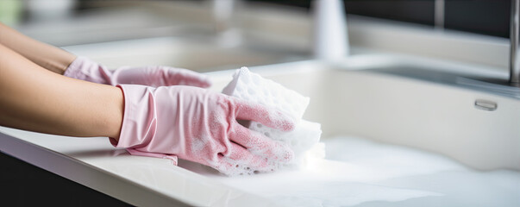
Q: In the real world, how long is the white sponge at 279,102?
A: 0.13 meters
Q: What would you say the width of the pink rubber glove at 200,129 is?
A: 0.08 meters
Q: Along the viewing direction, how far away is the glove cuff at 137,117?
A: 1.20 meters
Q: camera to the white sponge at 279,102 distance pls
A: 1.28 meters
Q: Looking at this photo, what's the depth of the pink rubber glove at 200,129?
A: 1.22 meters
